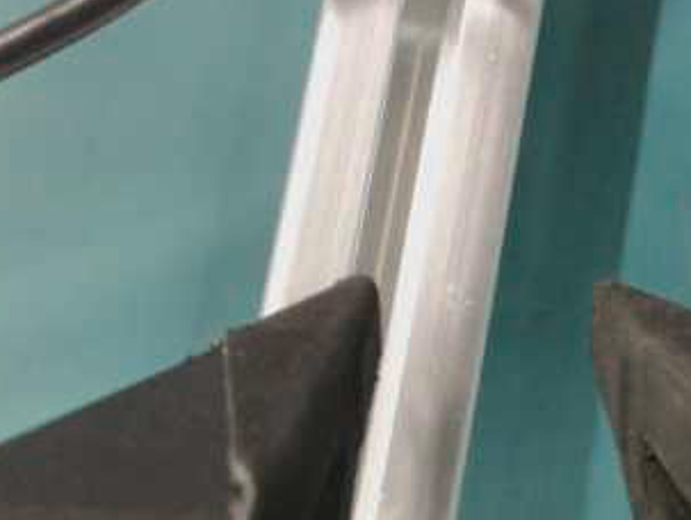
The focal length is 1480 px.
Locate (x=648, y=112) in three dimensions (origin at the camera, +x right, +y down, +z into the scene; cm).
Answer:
(4.7, -2.3, 23.0)

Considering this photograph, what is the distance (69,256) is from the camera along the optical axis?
0.221m

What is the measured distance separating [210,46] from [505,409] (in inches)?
2.80

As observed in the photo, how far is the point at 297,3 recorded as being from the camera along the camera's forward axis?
23.1 centimetres

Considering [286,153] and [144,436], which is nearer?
[144,436]

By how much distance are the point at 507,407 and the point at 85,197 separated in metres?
0.070

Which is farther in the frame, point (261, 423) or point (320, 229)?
point (320, 229)

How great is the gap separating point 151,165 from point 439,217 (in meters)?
0.051

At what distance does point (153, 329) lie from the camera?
219mm

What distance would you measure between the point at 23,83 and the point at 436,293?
76 millimetres

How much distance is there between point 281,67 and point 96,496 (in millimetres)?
152

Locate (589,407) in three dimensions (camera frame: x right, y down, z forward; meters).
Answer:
(0.036, 0.022, 0.220)

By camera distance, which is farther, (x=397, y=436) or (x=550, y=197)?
(x=550, y=197)

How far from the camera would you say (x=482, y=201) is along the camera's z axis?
196 millimetres

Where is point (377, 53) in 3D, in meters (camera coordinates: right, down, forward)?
(0.004, -0.028, 0.204)

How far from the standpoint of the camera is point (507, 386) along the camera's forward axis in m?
0.220

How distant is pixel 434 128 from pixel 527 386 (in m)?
0.044

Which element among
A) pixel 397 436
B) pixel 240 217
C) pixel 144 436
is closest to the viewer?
pixel 144 436

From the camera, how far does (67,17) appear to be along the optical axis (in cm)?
17.9

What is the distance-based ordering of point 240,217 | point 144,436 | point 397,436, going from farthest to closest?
1. point 240,217
2. point 397,436
3. point 144,436

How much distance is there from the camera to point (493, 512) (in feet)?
0.708

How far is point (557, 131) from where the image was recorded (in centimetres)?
22.8

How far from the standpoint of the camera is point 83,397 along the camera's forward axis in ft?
0.711
